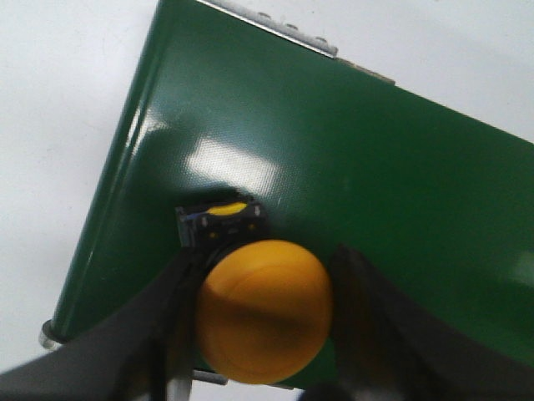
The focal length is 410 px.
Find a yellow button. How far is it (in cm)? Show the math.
Position in the image: (264, 302)
Opposite edges: (264, 241), (264, 383)
Apparent size = 383 - 241 = 142 px
Actual size ≈ 3.7 cm
Distance from the camera = focal length · actual size / apparent size = 410 · 3.7 / 142 = 10.7 cm
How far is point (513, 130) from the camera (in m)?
0.299
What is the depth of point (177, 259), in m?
0.103
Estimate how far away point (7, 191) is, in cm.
22.3
